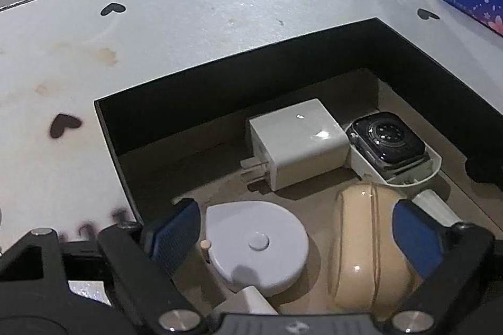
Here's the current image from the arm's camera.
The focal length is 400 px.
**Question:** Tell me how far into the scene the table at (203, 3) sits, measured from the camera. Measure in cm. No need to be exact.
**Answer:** Close to 40 cm.

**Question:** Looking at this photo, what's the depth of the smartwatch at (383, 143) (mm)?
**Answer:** Close to 233 mm.

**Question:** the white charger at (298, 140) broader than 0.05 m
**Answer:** yes

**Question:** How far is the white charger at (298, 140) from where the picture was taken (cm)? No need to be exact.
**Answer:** Around 23 cm.

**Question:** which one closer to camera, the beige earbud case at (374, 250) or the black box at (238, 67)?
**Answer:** the beige earbud case

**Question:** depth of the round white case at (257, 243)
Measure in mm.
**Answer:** About 191 mm.

